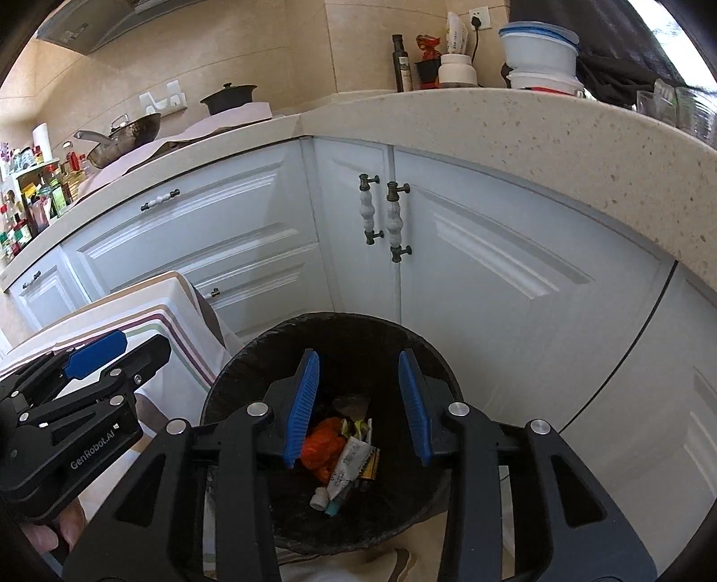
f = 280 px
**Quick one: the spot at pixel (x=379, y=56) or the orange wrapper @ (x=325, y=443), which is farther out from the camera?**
The farther one is the spot at pixel (x=379, y=56).

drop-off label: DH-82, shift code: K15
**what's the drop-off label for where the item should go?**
the drop-off label is DH-82.

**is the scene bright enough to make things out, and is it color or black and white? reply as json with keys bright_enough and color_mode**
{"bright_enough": true, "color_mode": "color"}

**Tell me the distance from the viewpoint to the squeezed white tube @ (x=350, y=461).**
31.2 centimetres, roughly.

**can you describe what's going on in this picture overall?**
it's a kitchen seen from a gripper, with white cabinets under a pale speckled countertop. a round black bin with some rubbish in it sits on the floor between the gripper's blue-padded fingers. cookware, bottles and containers are lined up on the counter, and there's a striped cloth on the left.

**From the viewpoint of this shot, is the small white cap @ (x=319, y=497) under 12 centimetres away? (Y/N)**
N.

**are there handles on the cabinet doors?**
yes, there are

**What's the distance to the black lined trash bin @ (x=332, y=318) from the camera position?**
Estimated at 34.3 centimetres.

